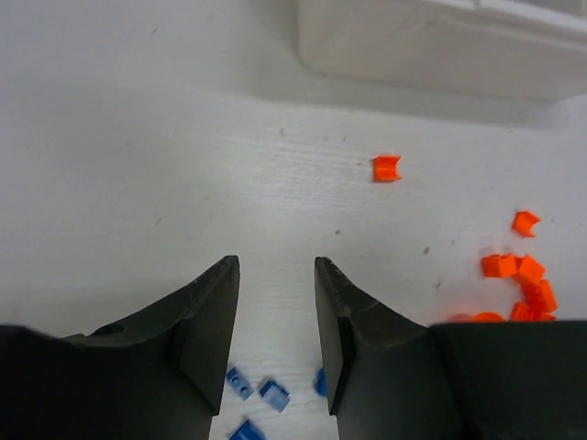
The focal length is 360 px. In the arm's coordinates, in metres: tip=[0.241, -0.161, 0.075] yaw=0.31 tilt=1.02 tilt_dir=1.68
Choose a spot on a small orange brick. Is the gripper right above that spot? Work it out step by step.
Small orange brick: pixel (498, 266)
Going straight down, the gripper lands at: (250, 263)
Error right in the image ≈ 0.179 m
Error up in the image ≈ -0.005 m
Image right, in the arm's axes = (cos(yaw), sin(yaw)) = (cos(0.31), sin(0.31)) = (0.952, 0.305)
Image up, in the arm's axes = (-sin(yaw), cos(yaw)) = (-0.305, 0.952)
Move = error right · image right + error up · image up = 0.179 · (0.952, 0.305) + (-0.005) · (-0.305, 0.952) = (0.172, 0.050) m
Goal = tip + move = (0.241, -0.161) + (0.172, 0.050) = (0.413, -0.111) m
Length of the move = √(0.172² + 0.050²) = 0.179 m
Lined up (within 0.02 m)? 0.179 ≥ 0.02, so no
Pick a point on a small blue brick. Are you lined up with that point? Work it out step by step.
Small blue brick: pixel (273, 393)
Going straight down, the gripper lands at: (250, 263)
Error right in the image ≈ 0.014 m
Error up in the image ≈ -0.078 m
Image right, in the arm's axes = (cos(yaw), sin(yaw)) = (cos(0.31), sin(0.31)) = (0.952, 0.305)
Image up, in the arm's axes = (-sin(yaw), cos(yaw)) = (-0.305, 0.952)
Move = error right · image right + error up · image up = 0.014 · (0.952, 0.305) + (-0.078) · (-0.305, 0.952) = (0.037, -0.070) m
Goal = tip + move = (0.241, -0.161) + (0.037, -0.070) = (0.278, -0.231) m
Length of the move = √(0.037² + (-0.070)²) = 0.079 m
Lined up (within 0.02 m)? 0.079 ≥ 0.02, so no
